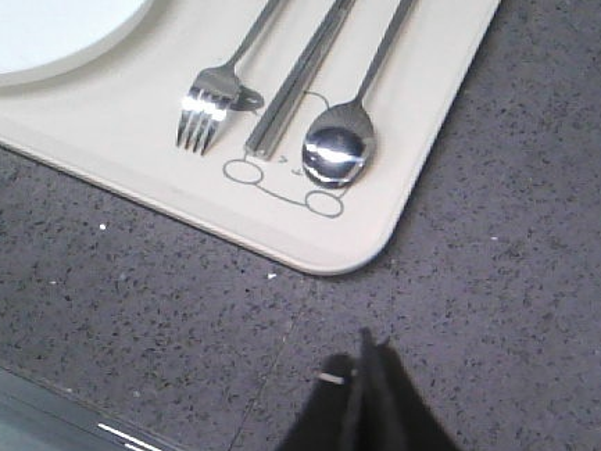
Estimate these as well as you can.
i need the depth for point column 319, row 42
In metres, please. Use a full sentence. Along the camera's viewing axis, point column 319, row 42 is 0.396 m out.
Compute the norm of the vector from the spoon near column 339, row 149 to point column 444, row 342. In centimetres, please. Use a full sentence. In the real scene, the spoon near column 339, row 149 and point column 444, row 342 are separated by 11.5 cm, point to point.
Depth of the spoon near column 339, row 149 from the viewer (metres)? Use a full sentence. From the viewpoint of this photo, the spoon near column 339, row 149 is 0.359 m away.
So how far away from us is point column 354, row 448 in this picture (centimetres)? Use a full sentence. The range from the camera to point column 354, row 448 is 8.4 cm.
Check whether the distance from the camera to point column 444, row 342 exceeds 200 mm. yes
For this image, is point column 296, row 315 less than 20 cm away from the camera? no
